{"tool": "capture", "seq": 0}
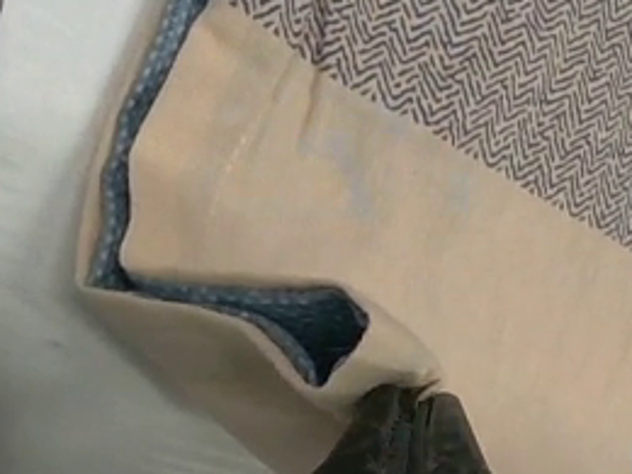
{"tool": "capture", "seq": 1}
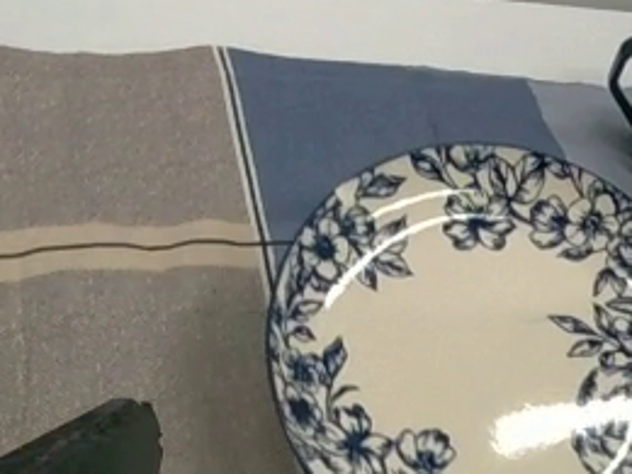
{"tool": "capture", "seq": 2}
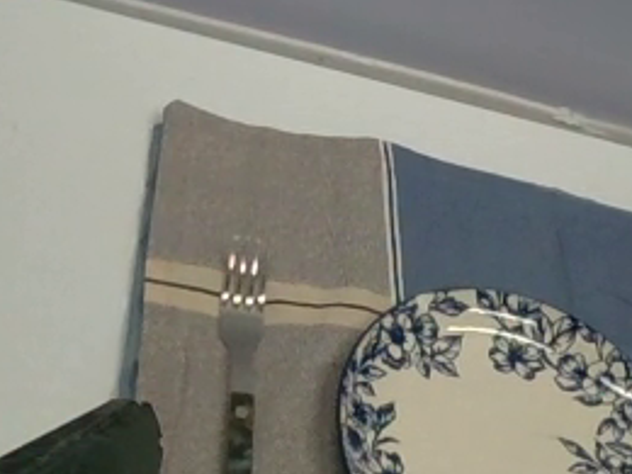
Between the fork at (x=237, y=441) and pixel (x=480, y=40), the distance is 40.1 centimetres.
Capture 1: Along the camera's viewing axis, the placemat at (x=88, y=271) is 48.5 centimetres out.
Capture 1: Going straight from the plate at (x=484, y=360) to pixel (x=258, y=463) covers 11.4 centimetres.
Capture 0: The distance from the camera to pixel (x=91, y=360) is 17.0 centimetres.
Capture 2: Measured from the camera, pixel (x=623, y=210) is 68.6 centimetres away.
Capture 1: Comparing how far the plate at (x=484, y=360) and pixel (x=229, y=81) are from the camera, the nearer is the plate at (x=484, y=360).
